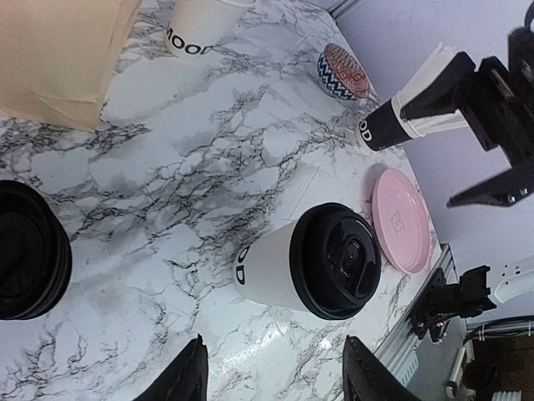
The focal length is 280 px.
(1) What left-right shift would put the TCP in line with the black lid near (335, 256)?
1: right: 1.6in 2: left: 1.6in
Solution: 1: right: 1.6in
(2) Say how the jaws should travel, in their own frame, to arrive at the patterned bowl near (344, 79).
1: right: 4.6in, then up: 3.9in, then forward: 16.1in 2: right: 4.6in, then down: 3.9in, then forward: 16.1in 3: left: 4.6in, then down: 3.9in, then forward: 16.1in 4: left: 4.6in, then up: 3.9in, then forward: 16.1in
Solution: 1: right: 4.6in, then up: 3.9in, then forward: 16.1in
(3) Which of the brown paper bag near (60, 45) or the cup near (318, 265) is nearest the gripper's fingertips?
1: the brown paper bag 2: the cup
Solution: 2: the cup
